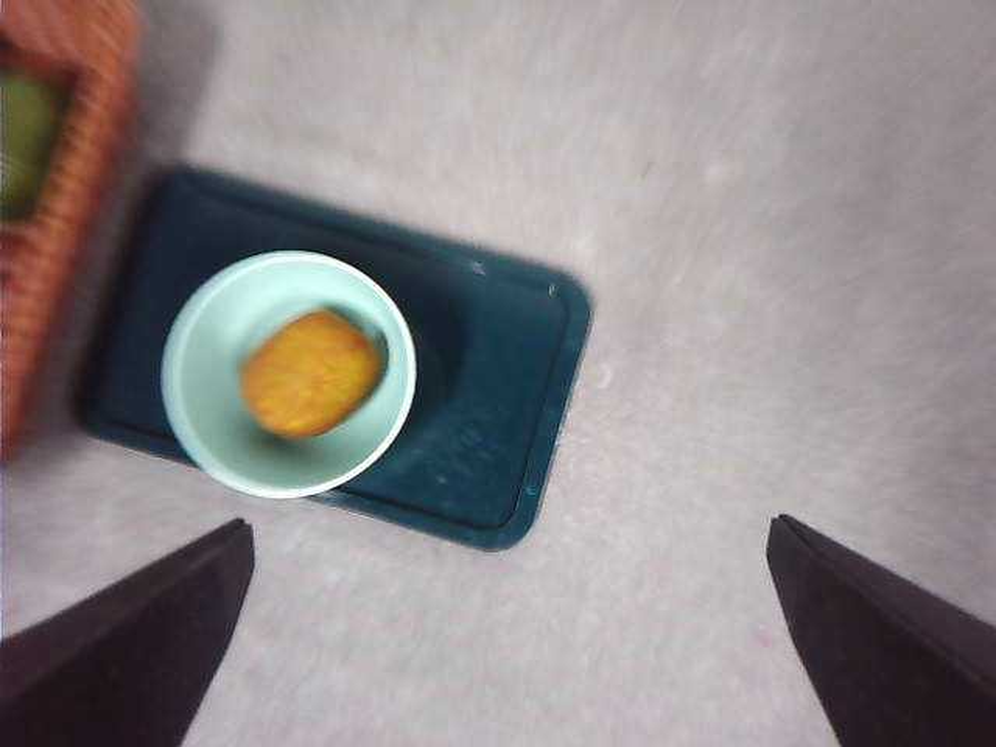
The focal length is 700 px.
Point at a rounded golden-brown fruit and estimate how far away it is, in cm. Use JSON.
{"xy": [316, 369], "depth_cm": 35.5}
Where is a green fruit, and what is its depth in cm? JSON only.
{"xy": [33, 101], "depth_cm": 35.5}
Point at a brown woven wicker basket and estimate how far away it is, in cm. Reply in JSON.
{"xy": [73, 39], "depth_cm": 38.8}
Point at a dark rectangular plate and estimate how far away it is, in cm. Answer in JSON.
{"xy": [500, 322], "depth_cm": 40.4}
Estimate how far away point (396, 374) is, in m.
0.363
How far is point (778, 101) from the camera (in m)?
0.424
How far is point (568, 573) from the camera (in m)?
0.390
